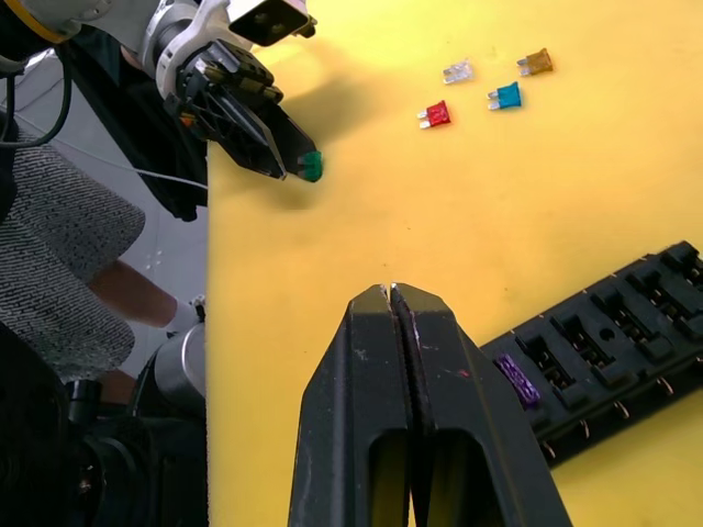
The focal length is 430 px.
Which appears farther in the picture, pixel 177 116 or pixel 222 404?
pixel 177 116

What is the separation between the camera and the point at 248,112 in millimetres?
265

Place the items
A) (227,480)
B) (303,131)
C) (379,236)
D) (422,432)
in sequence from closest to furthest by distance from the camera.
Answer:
(422,432)
(227,480)
(379,236)
(303,131)

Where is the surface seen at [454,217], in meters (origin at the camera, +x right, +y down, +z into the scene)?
(0.055, -0.021, 0.237)

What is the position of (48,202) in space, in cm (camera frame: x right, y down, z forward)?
(-44.8, -7.7, 62.5)

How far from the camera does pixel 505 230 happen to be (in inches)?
8.78

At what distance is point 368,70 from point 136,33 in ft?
0.56

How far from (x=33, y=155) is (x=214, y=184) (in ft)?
1.55

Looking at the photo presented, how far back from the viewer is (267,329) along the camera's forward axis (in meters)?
0.24

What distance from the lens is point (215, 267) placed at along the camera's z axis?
273 mm

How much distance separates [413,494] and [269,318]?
7.15 inches

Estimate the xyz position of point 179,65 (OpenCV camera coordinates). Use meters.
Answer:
(-0.115, -0.125, 0.283)

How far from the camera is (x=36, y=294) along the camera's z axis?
0.55 meters

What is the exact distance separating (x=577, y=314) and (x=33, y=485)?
266 mm

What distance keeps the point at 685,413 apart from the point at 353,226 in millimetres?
174

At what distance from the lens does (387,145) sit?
0.28 meters

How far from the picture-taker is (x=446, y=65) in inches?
12.33

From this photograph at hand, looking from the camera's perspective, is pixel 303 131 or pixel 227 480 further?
pixel 303 131

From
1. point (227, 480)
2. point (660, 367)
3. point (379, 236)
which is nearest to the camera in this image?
point (660, 367)

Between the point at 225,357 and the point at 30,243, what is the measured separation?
0.48 metres

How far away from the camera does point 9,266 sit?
523 millimetres

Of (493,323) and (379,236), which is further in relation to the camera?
(379,236)

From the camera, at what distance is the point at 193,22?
0.28 metres
